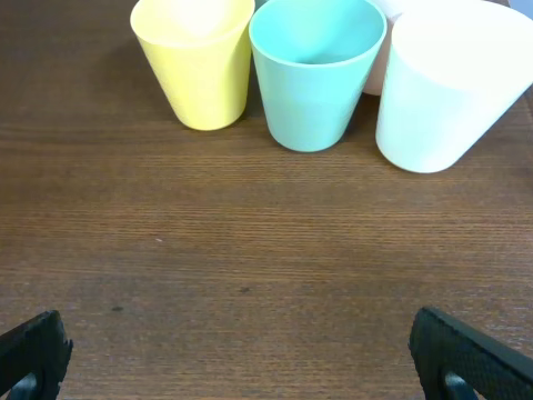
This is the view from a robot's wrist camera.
Using the blue cup at <317, 38> as the anchor, say whether the white cup at <470, 49> is right or left of it in the image. right
For the yellow cup at <191, 31>, the stationary target, which direction must the white cup at <470, 49> be moved horizontally in the image? left
Hey, if I nudge the gripper 0.063 metres forward, are the fingertips going to end up short of the white cup at <470, 49>? Write 1 for yes and 0 for no. 1
moving the gripper 0.1 metres forward: do the fingertips end up past the blue cup at <317, 38>? Write 1 for yes and 0 for no. 0
